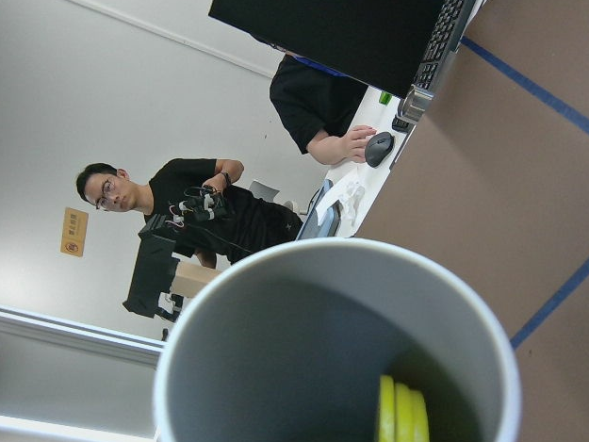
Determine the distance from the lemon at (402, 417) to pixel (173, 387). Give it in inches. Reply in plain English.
The distance separating the lemon at (402, 417) and pixel (173, 387) is roughly 2.3in.
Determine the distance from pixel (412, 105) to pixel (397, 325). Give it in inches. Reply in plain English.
The distance separating pixel (412, 105) and pixel (397, 325) is roughly 24.4in.
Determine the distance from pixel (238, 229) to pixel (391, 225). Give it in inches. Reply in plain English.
The distance separating pixel (238, 229) and pixel (391, 225) is roughly 49.5in.
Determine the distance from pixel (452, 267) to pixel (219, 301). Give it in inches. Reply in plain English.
The distance separating pixel (452, 267) and pixel (219, 301) is roughly 16.5in.
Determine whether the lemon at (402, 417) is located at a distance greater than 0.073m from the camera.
Yes
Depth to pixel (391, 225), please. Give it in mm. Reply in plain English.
Pixel (391, 225) appears at a camera distance of 666mm.
